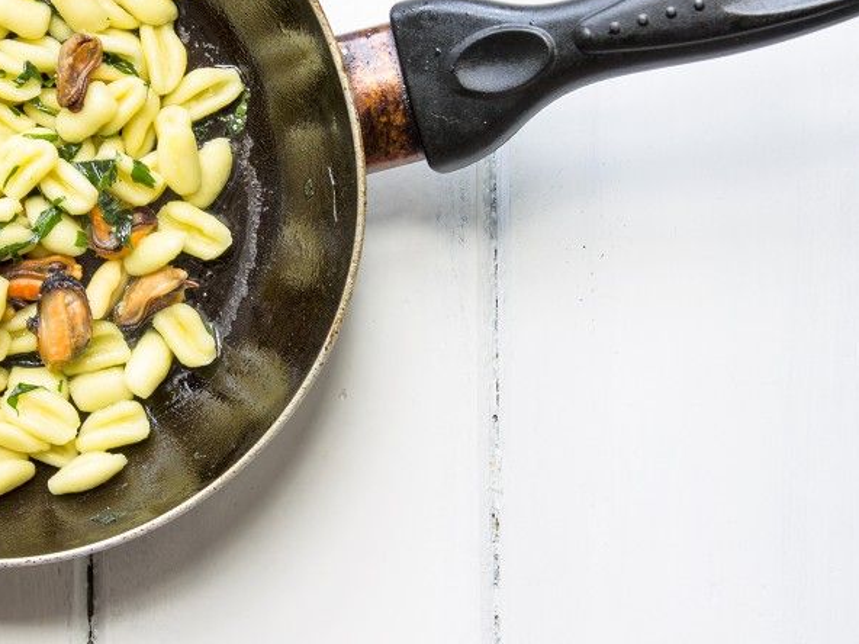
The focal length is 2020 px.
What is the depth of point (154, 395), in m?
0.688
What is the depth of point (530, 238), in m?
0.692
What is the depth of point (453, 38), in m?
0.619
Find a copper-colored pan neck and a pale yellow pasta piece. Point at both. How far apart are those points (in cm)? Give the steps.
Copper-colored pan neck: pixel (380, 99), depth ≈ 62.4 cm
Pale yellow pasta piece: pixel (177, 150), depth ≈ 66.2 cm
Gap across the image ≈ 6.6 cm
Depth gap = 66.2 − 62.4 = 3.8 cm
Straight-line distance = √(gap across the image² + depth gap²) = √(6.6² + 3.8²) = 7.6 cm
